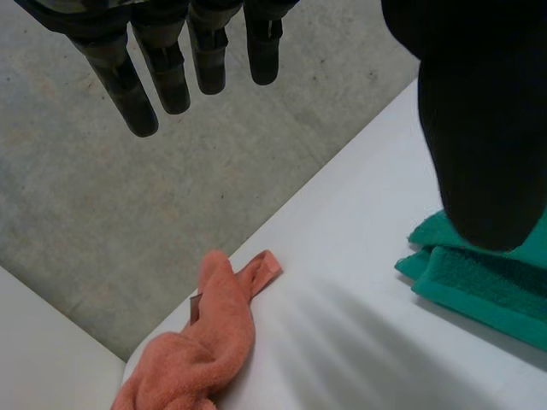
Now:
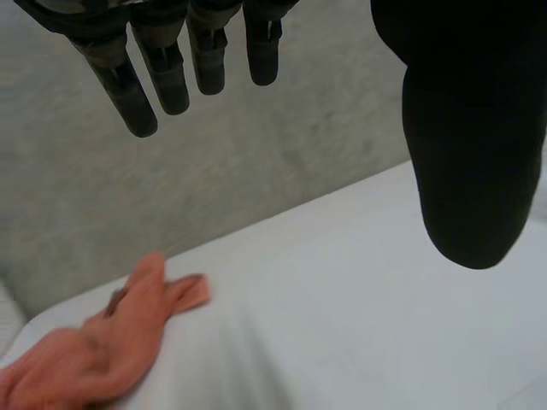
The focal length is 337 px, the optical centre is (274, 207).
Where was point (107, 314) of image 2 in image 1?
[193, 320]
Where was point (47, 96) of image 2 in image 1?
[62, 150]
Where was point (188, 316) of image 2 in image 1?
[268, 291]
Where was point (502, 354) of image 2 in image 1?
out of view
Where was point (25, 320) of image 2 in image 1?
[124, 364]
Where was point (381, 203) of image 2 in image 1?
[411, 119]
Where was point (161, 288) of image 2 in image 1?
[233, 276]
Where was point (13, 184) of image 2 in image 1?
[65, 241]
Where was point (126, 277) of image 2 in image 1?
[197, 289]
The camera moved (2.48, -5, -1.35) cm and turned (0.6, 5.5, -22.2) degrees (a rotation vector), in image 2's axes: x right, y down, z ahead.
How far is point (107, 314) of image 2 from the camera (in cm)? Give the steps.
In image 1: (193, 320)
Lens distortion: small
Without the rotation = (193, 320) rotated by (-0.6, -5.5, 22.2) degrees = (119, 281)
Disparity in y = 281 − 314 = -33 px
Pixels from centre = 281 − 207 = 74 px
Depth = (focal length × move down − pixels from centre × move ahead) ÷ disparity = (337 × (-5) − 74 × (-1.35)) ÷ (-33) = (-1685 − (-99.9)) ÷ (-33) = -1585.1 ÷ (-33) = 48.0 cm
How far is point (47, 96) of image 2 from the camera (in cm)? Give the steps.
In image 1: (62, 150)
Lens distortion: small
Without the rotation = (62, 150) rotated by (-0.6, -5.5, 22.2) degrees = (55, 63)
Disparity in y = 63 − 96 = -33 px
Pixels from centre = 63 − 207 = -144 px
Depth = (focal length × move down − pixels from centre × move ahead) ÷ disparity = (337 × (-5) − (-144) × (-1.35)) ÷ (-33) = (-1685 − 194.4) ÷ (-33) = -1879.4 ÷ (-33) = 57.0 cm
